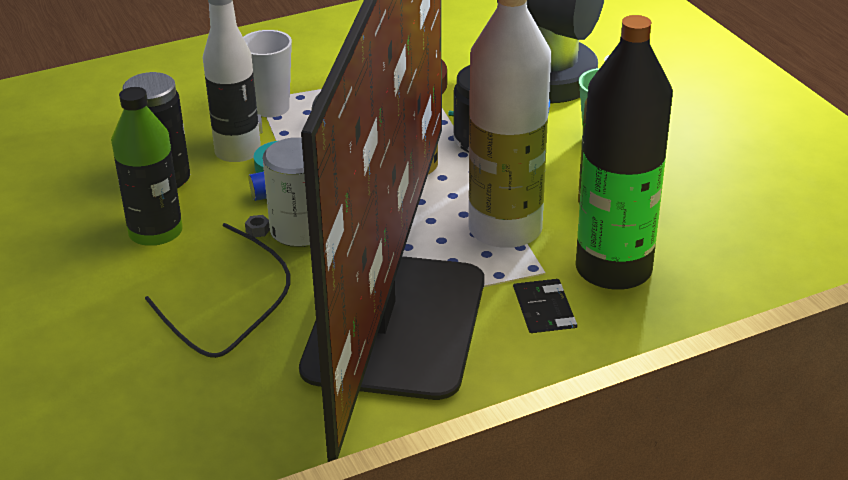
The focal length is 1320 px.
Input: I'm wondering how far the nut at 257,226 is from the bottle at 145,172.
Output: Around 0.5 ft, point to point.
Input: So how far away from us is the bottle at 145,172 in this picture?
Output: 4.9 ft or so.
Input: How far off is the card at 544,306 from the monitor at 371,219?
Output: Approximately 1.0 ft.
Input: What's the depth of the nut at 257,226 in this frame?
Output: It's about 5.1 ft away.
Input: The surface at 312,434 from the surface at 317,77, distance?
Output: Looks like 2.3 ft.
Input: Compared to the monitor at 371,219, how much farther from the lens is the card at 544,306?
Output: 0.8 ft, approximately.
